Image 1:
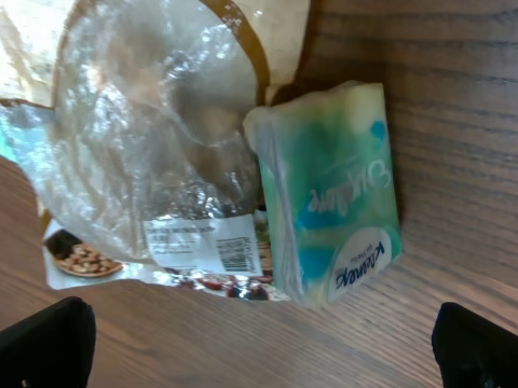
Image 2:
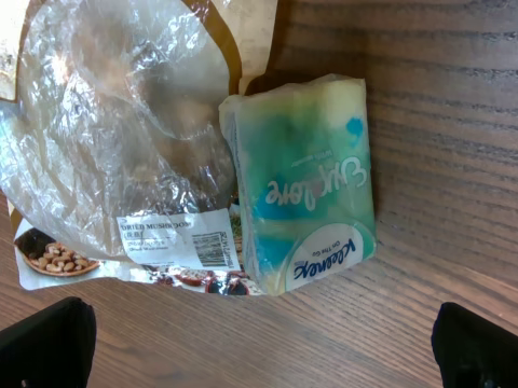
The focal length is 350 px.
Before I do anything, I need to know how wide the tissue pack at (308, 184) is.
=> 2.0 inches
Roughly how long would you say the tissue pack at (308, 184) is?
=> 2.9 inches
